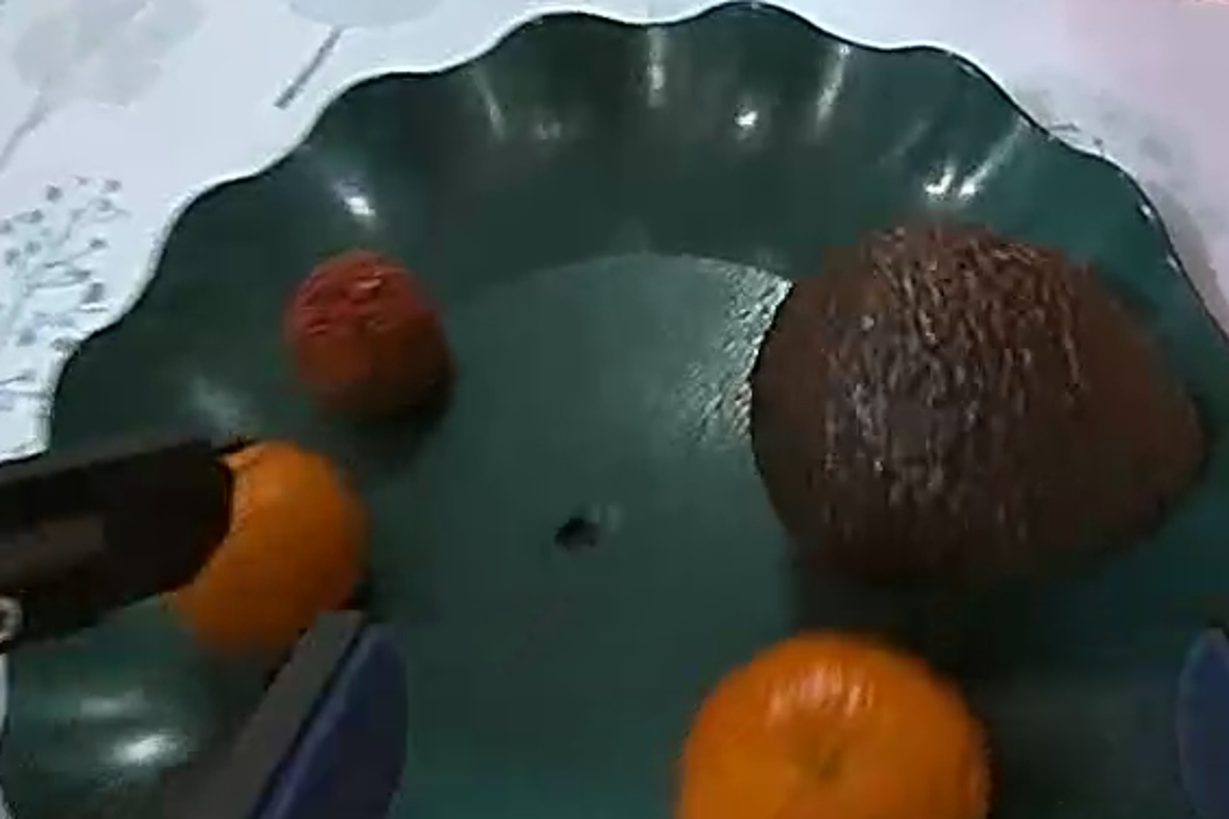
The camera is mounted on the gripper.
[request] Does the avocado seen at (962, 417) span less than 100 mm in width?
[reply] Yes.
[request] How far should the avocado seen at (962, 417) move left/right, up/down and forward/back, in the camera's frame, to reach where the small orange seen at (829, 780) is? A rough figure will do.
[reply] 20 mm to the left, 51 mm down and 16 mm back.
